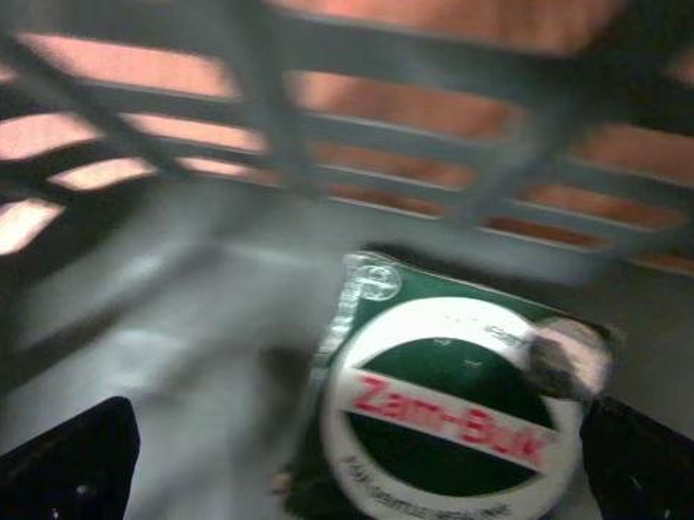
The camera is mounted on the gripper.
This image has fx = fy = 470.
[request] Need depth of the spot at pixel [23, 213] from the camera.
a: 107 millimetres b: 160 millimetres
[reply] a: 107 millimetres
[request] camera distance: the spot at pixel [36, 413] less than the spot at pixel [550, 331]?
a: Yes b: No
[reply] b: No
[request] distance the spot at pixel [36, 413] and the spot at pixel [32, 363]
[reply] 14 millimetres
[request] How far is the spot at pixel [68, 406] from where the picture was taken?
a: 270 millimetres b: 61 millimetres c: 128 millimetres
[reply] c: 128 millimetres
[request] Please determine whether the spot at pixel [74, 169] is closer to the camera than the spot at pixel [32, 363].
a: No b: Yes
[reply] b: Yes
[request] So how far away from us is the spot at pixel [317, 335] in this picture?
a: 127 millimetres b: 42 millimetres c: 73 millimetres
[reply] a: 127 millimetres
